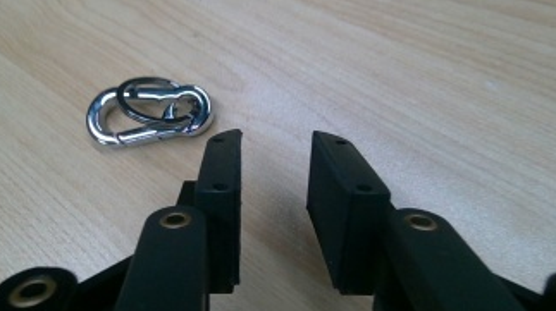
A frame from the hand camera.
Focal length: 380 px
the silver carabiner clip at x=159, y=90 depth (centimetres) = 14.1
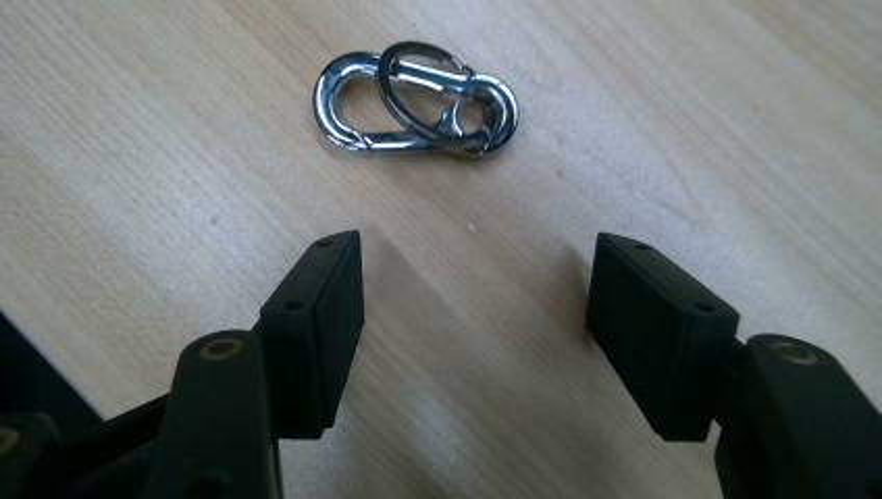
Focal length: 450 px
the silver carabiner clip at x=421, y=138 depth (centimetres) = 10.7
